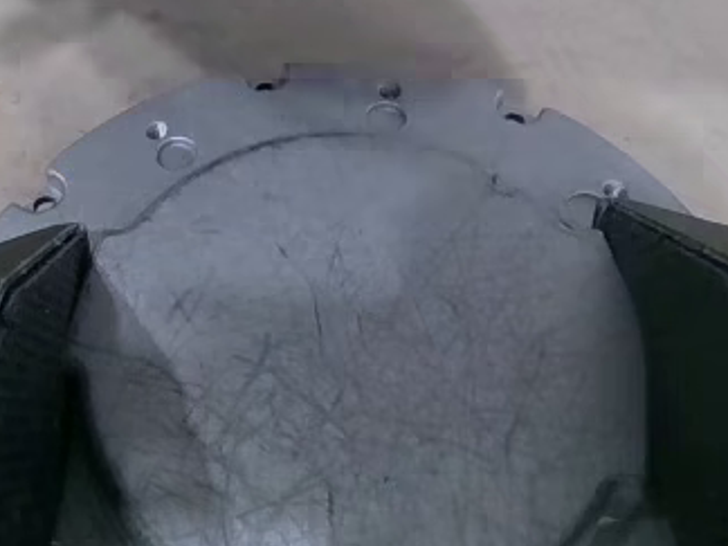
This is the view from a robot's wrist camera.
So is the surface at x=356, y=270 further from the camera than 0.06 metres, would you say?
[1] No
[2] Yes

[2] Yes

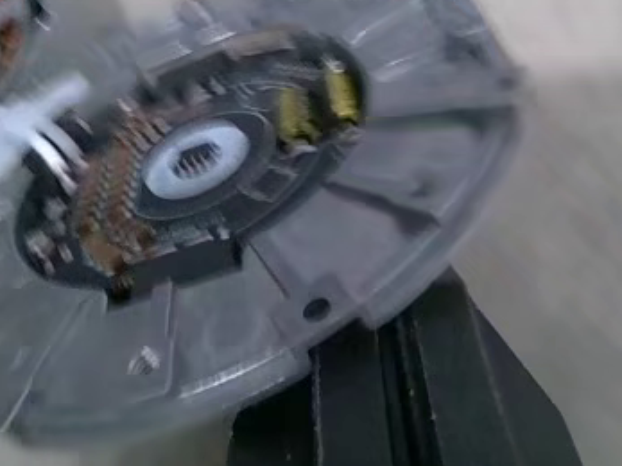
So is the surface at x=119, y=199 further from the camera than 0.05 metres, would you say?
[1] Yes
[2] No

[1] Yes

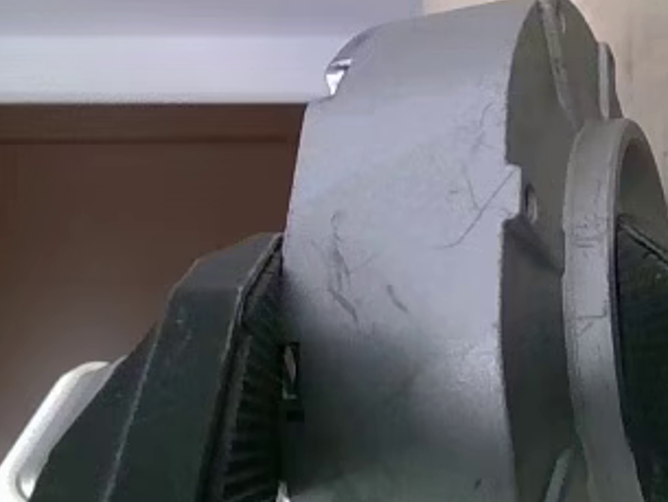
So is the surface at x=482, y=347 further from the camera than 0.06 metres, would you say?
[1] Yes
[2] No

[1] Yes

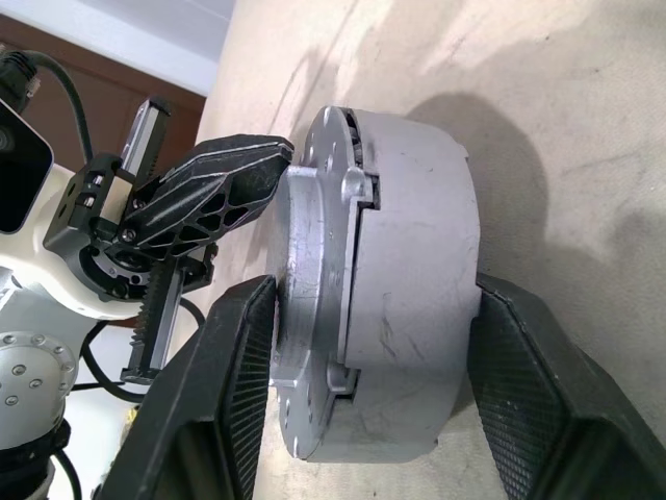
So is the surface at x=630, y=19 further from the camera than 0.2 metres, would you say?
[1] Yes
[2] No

[2] No

